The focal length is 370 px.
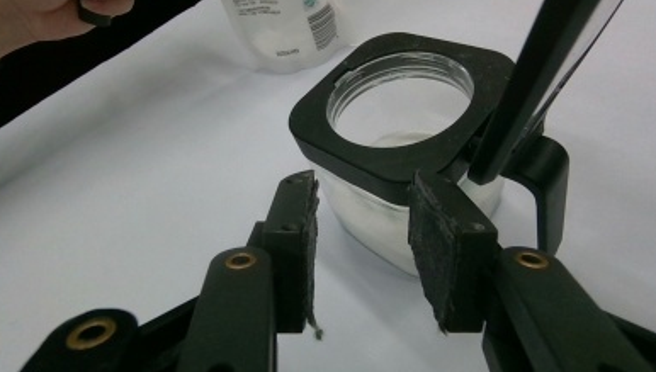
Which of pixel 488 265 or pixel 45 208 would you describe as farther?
pixel 45 208

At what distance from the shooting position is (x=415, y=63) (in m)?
0.16

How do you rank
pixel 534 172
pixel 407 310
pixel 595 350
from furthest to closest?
pixel 407 310
pixel 534 172
pixel 595 350

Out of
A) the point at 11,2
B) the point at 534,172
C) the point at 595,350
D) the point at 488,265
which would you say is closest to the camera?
the point at 595,350

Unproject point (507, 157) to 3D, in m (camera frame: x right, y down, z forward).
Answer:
(0.038, -0.006, 0.077)

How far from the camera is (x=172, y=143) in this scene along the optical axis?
30.8cm

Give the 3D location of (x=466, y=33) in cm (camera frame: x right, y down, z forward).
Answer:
(11.0, -12.1, 28.9)

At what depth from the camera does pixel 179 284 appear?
8.59 inches

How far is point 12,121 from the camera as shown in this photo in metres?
0.42

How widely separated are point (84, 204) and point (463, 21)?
337 mm

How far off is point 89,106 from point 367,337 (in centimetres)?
38.1

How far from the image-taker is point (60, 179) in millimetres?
321

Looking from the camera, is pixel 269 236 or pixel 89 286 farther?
pixel 89 286

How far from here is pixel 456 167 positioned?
12.0 cm

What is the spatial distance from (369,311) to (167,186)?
0.18 meters

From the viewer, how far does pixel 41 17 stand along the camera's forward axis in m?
0.29

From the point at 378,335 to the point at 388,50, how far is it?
0.13 m

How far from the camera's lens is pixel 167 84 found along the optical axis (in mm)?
373

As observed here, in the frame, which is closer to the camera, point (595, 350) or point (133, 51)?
point (595, 350)

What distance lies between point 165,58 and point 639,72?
42.2 cm

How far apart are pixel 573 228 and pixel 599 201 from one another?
0.068ft

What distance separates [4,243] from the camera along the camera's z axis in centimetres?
28.7

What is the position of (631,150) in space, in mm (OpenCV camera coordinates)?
(159, -19, 189)
